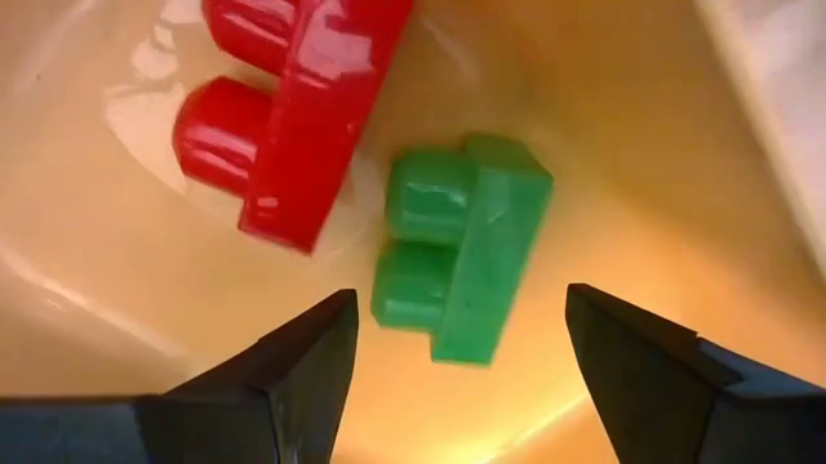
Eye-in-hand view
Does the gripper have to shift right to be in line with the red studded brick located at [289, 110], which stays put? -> no
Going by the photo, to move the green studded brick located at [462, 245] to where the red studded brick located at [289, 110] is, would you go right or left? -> left
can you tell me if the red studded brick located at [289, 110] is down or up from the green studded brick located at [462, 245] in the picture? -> up
